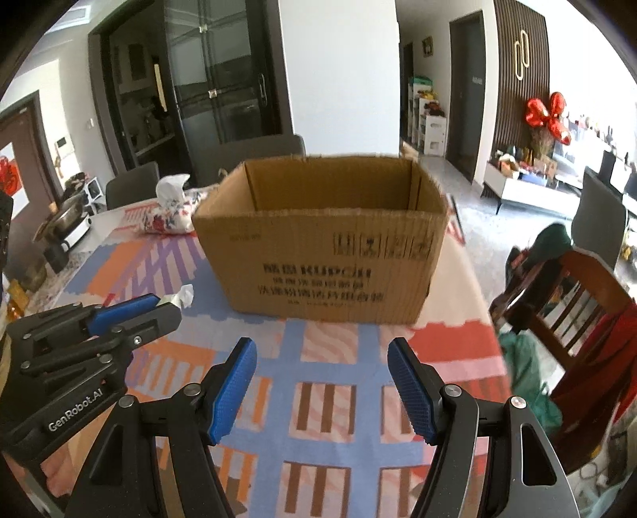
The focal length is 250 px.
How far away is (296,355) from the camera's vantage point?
0.26 m

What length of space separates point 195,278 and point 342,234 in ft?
0.94

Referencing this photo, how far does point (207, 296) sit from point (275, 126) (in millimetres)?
1313

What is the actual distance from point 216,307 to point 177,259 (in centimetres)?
17.5

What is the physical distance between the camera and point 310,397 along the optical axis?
225 millimetres

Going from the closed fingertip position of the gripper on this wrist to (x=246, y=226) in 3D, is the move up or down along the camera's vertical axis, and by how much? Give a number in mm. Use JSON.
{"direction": "up", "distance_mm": 77}

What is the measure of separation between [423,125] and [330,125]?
8.444 feet

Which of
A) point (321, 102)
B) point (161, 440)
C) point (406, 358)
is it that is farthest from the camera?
point (321, 102)

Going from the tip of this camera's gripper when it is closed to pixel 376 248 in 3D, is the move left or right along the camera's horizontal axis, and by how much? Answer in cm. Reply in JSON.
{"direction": "right", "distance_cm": 4.4}

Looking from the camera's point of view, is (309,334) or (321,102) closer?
(309,334)

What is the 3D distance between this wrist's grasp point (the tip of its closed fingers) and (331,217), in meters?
0.10

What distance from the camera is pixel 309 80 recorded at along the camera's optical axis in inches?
39.33

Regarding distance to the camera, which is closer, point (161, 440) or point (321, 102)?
point (161, 440)

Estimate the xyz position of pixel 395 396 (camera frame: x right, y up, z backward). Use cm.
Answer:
(7.4, -12.3, -21.7)

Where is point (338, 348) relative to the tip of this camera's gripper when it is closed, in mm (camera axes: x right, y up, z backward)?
(17, -46, -136)

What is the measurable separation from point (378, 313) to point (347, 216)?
0.13m

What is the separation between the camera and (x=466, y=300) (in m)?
0.29

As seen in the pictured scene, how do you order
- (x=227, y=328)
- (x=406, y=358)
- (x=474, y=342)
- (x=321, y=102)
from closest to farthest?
(x=406, y=358) → (x=474, y=342) → (x=227, y=328) → (x=321, y=102)

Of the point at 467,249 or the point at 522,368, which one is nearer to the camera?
the point at 522,368

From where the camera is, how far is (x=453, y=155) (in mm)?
2702

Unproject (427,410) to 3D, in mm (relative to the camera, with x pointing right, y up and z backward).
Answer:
(35, -46, -68)

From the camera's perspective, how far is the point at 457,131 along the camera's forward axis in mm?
2487

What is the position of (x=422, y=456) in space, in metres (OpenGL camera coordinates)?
(0.093, -0.168, -0.167)

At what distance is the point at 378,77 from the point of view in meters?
0.96

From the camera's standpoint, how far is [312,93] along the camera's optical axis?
105.1 centimetres

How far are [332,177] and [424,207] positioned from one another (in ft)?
0.41

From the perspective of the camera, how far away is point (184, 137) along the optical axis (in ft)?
4.31
